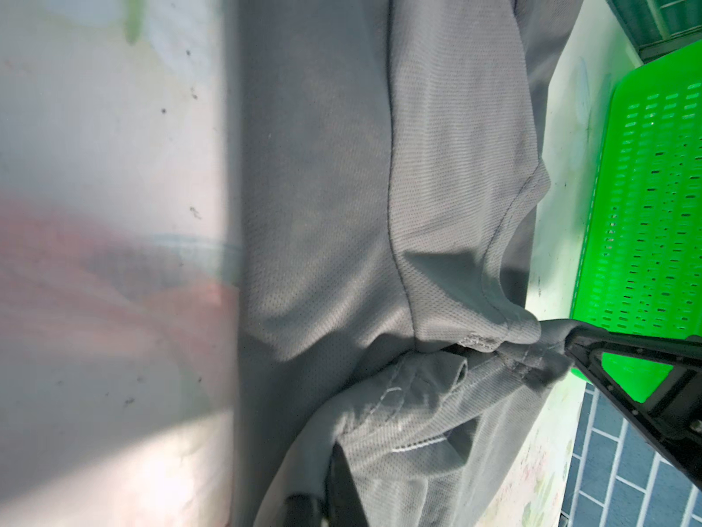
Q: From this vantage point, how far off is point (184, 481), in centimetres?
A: Roughly 8.8 cm from the viewpoint.
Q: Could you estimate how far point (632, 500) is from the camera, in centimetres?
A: About 52.8 cm from the camera.
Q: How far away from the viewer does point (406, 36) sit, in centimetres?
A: Depth: 11.0 cm.
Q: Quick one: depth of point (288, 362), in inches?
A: Approximately 3.9 in.
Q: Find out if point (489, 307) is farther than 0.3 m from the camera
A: No.
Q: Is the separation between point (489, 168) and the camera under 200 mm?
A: Yes.
